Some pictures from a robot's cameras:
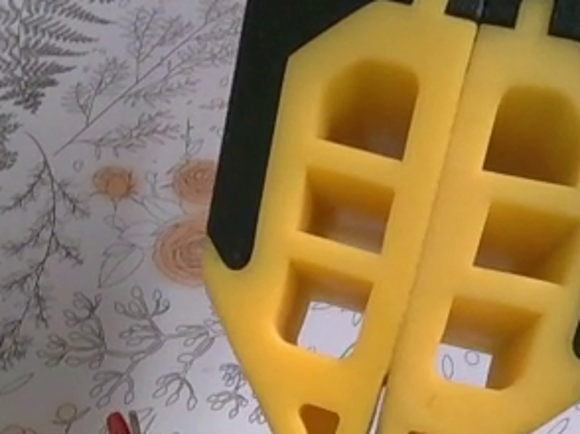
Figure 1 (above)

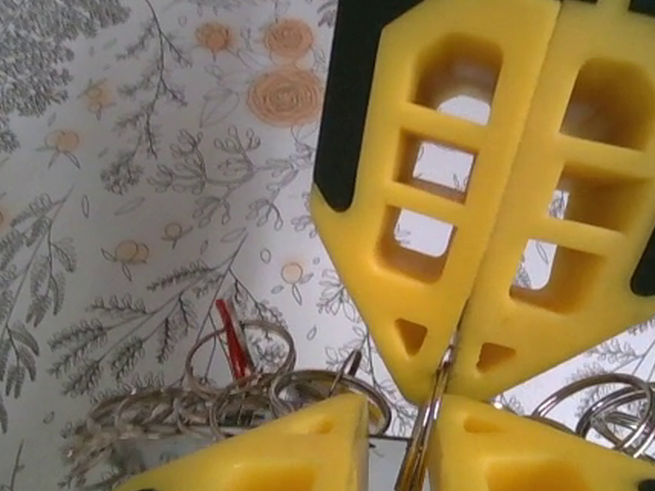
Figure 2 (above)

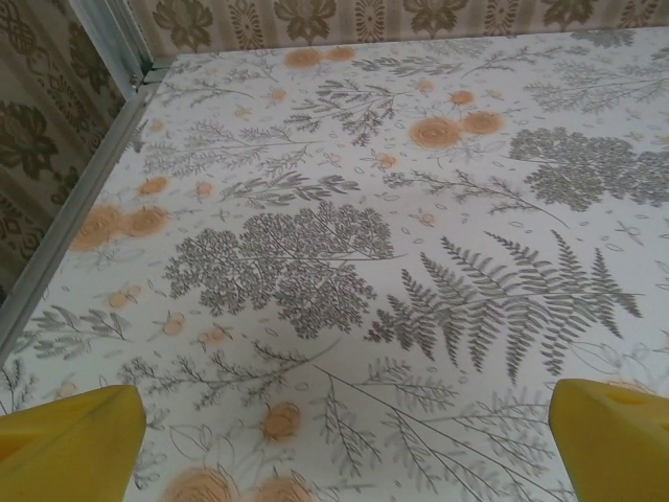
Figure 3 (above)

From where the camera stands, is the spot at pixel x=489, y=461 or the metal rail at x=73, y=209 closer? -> the spot at pixel x=489, y=461
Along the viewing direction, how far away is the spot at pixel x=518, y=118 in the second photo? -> around 7.0 cm
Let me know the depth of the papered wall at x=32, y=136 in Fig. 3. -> around 37.1 cm
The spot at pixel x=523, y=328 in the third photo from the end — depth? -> around 9.0 cm
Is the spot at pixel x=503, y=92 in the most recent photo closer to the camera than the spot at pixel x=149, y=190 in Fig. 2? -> no
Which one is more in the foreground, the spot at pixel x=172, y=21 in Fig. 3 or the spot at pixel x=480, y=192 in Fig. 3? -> the spot at pixel x=480, y=192 in Fig. 3
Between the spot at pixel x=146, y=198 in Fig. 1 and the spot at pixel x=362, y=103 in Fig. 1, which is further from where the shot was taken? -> the spot at pixel x=146, y=198 in Fig. 1
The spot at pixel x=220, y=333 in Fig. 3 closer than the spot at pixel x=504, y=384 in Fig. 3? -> no
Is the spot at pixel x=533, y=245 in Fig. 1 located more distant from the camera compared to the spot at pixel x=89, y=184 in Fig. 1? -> no
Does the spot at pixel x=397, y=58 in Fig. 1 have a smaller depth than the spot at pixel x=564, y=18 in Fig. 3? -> yes
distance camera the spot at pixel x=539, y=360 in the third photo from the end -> around 8.6 cm
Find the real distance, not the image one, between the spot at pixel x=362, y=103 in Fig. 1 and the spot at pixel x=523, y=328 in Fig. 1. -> around 3.3 cm
